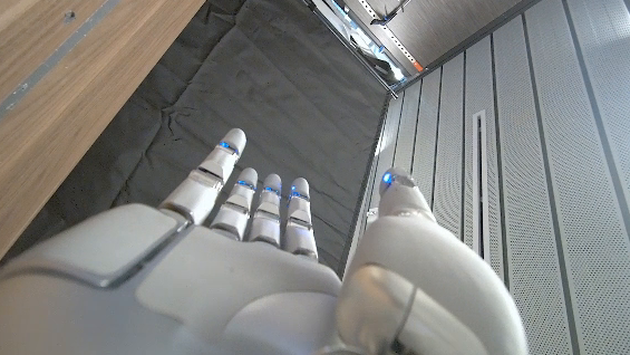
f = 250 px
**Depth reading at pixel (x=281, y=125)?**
92.6 centimetres

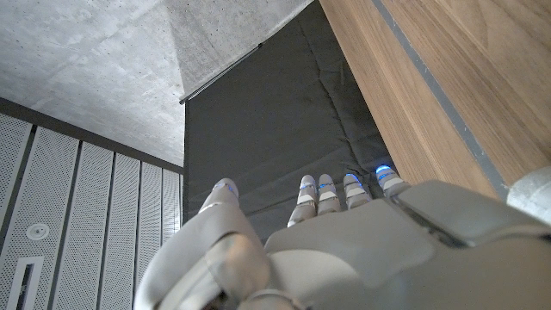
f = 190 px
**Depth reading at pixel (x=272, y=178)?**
73.1 centimetres

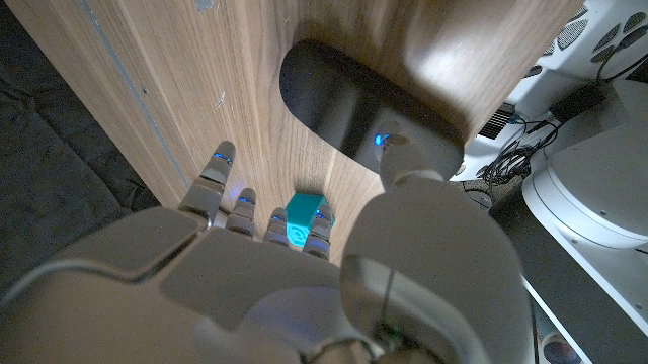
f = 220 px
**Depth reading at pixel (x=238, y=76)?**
24.9 centimetres

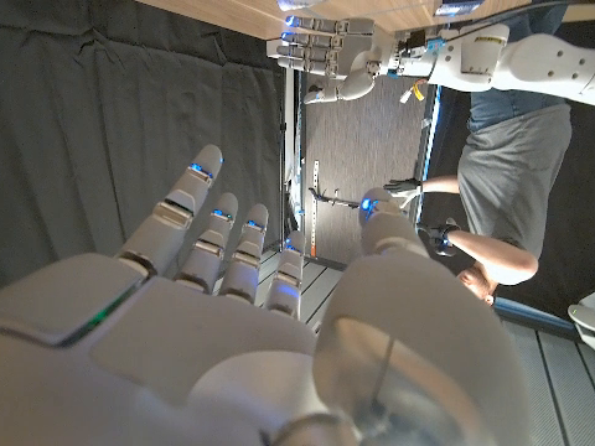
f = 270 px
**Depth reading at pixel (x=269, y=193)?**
137.3 centimetres

